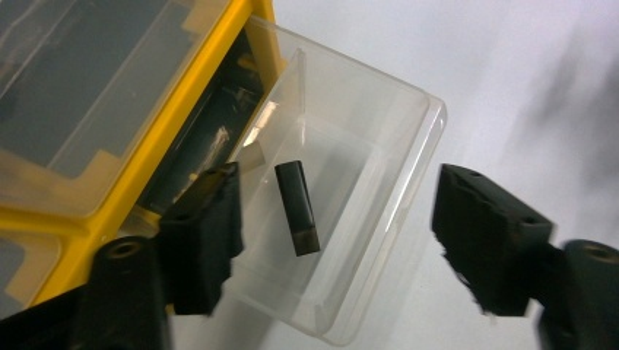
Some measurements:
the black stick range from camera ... 0.20 metres
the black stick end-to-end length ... 0.06 metres
